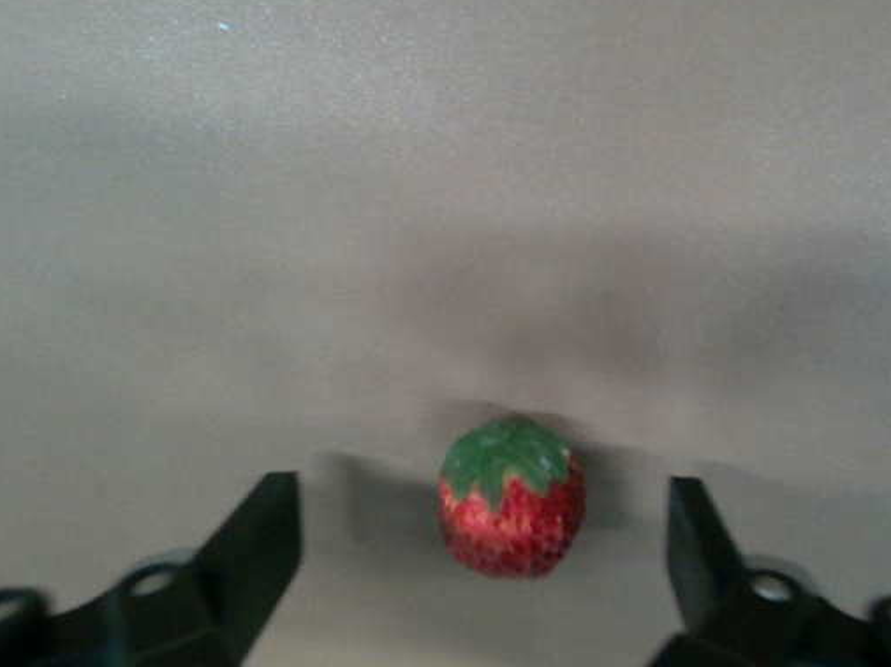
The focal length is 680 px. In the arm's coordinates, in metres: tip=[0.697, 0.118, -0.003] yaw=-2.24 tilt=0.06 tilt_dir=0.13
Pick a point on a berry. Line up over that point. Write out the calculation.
Berry: at (511, 500)
Where the gripper would land: (489, 495)
Gap right in the picture ≈ 0.006 m
Gap up in the picture ≈ 0.010 m
Picture right, in the arm's axes = (cos(yaw), sin(yaw)) = (cos(-2.24), sin(-2.24)) = (-0.620, -0.784)
Picture up, in the arm's axes = (-sin(yaw), cos(yaw)) = (0.784, -0.620)
Move = gap right · picture right + gap up · picture up = 0.006 · (-0.620, -0.784) + 0.010 · (0.784, -0.620) = (0.004, -0.011) m
Goal = tip + move = (0.697, 0.118) + (0.004, -0.011) = (0.701, 0.107) m
Distance to move = √(0.004² + (-0.011)²) = 0.012 m
Lined up before moving (within 0.02 m)? 0.012 < 0.02, so yes
